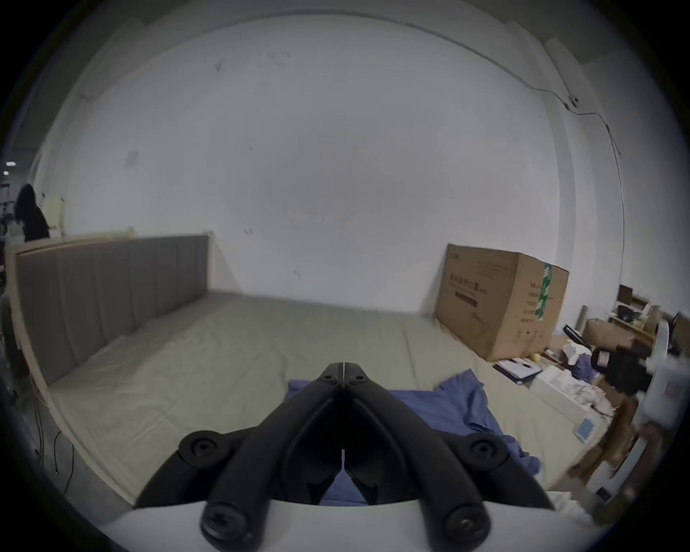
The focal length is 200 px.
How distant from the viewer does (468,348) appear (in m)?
0.85

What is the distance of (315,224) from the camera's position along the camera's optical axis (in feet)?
3.80

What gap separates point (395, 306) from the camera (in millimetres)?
1292

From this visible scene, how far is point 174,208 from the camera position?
104.6cm

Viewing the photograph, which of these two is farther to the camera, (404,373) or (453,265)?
(453,265)

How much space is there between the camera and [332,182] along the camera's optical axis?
44.06 inches

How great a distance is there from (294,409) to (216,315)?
955 millimetres

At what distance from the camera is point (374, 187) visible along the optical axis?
114.2 cm

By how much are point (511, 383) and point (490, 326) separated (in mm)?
290

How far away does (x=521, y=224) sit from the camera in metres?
1.25

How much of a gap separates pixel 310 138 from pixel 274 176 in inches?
12.85

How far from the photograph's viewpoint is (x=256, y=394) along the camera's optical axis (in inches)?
17.11

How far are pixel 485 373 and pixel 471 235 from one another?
0.97 meters

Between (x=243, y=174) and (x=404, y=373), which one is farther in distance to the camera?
(x=243, y=174)

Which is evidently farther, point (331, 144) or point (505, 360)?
point (331, 144)

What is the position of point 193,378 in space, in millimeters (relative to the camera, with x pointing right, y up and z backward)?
(-415, -277, -411)

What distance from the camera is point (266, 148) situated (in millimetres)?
1046

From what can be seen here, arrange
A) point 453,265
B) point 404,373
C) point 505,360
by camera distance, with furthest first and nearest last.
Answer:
point 453,265, point 505,360, point 404,373

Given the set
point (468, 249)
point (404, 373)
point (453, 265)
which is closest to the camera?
point (404, 373)

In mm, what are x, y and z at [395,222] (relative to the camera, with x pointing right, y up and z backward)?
(305, 330, -1190)

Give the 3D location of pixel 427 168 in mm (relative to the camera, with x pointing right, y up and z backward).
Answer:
(532, 706, -1135)

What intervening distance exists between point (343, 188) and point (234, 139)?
0.82m

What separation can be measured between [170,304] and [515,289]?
1543 mm
